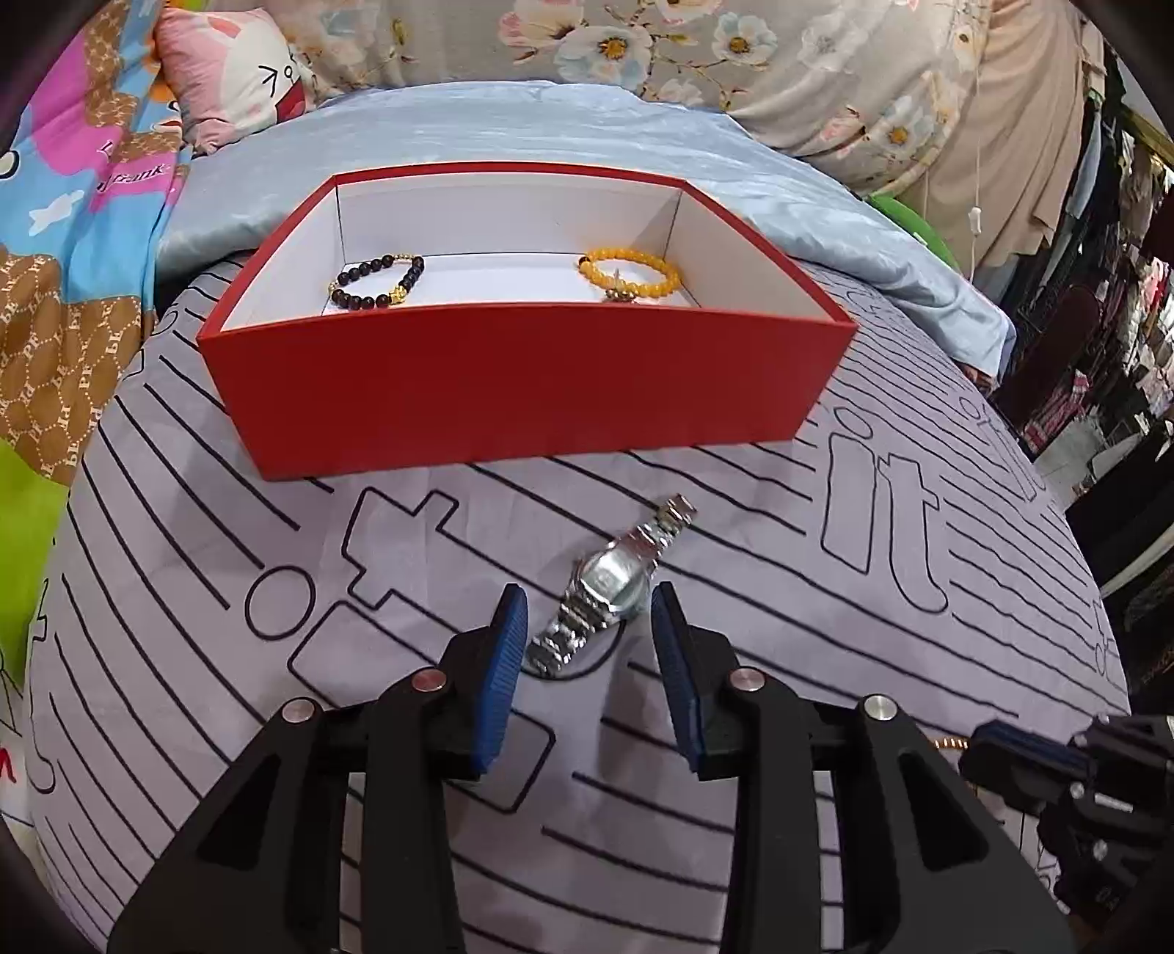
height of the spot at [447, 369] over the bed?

4.4 centimetres

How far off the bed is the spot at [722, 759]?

5.3 centimetres

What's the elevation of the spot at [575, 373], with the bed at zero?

4.0 centimetres

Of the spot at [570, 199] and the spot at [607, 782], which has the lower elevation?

The spot at [607, 782]

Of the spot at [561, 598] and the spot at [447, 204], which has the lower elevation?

The spot at [561, 598]

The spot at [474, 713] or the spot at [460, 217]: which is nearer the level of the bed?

The spot at [460, 217]

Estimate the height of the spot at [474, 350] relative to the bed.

4.9 centimetres

